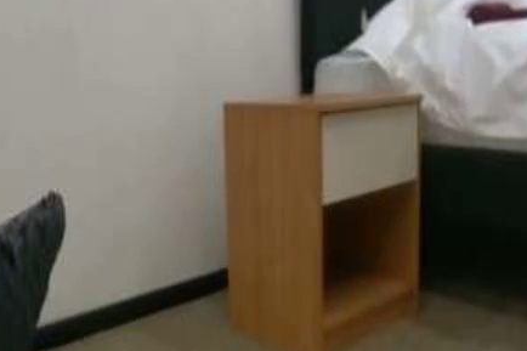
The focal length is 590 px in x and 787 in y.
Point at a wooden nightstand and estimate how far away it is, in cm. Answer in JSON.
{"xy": [321, 166], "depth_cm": 122.3}
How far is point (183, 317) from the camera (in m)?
1.583
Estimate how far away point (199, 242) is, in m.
1.680
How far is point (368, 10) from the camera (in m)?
1.971
